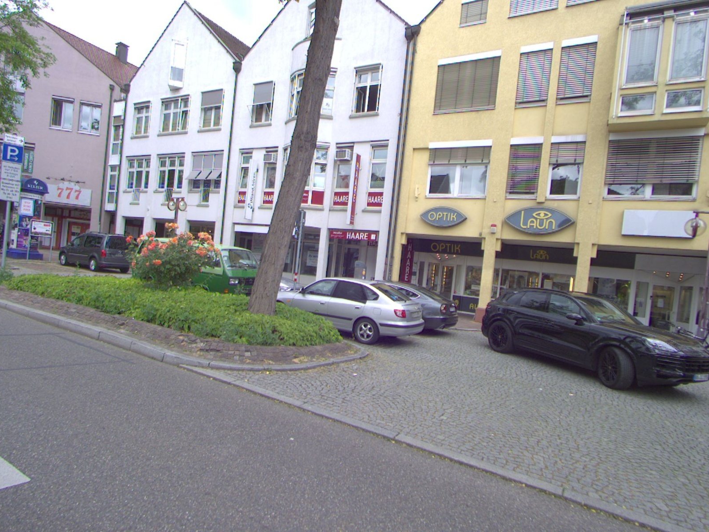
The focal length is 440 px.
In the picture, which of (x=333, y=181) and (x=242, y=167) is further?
(x=242, y=167)

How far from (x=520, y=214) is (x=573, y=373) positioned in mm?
8159

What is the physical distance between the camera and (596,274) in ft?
56.8

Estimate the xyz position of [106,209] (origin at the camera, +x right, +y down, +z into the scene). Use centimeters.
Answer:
(-1823, -397, 3185)

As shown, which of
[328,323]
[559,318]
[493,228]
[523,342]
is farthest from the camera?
[493,228]

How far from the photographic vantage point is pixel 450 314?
1267 centimetres

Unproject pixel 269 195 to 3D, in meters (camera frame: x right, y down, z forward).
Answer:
(-4.45, -3.55, 22.84)

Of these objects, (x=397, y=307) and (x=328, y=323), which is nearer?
(x=328, y=323)

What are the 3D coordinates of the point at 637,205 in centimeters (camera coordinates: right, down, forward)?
(938, -192, 1472)

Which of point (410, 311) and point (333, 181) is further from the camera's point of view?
point (333, 181)

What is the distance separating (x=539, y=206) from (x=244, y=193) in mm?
14931

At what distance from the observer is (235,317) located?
759cm

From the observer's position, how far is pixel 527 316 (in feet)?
34.1

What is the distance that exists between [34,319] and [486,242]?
1432 cm

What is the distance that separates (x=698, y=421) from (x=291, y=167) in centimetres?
787

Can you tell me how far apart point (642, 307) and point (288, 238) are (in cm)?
1493

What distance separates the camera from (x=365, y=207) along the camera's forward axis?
65.2ft

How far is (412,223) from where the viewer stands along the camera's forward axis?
18638mm

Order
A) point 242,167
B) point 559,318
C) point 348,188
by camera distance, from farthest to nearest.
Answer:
point 242,167
point 348,188
point 559,318

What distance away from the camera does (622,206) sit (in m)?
14.9

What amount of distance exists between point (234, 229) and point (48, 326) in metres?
16.6

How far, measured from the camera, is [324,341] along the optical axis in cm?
804

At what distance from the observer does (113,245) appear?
21407 millimetres
